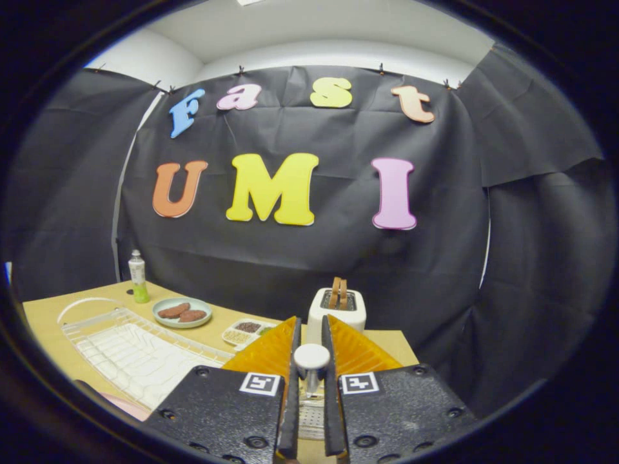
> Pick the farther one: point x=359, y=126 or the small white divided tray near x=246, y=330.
Point x=359, y=126.
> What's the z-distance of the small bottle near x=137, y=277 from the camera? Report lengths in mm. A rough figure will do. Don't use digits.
Five hundred millimetres.
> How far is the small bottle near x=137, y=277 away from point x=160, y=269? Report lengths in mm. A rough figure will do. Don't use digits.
Two hundred eighty-four millimetres.
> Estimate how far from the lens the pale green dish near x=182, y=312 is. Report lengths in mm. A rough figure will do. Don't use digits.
Five hundred twenty-eight millimetres.
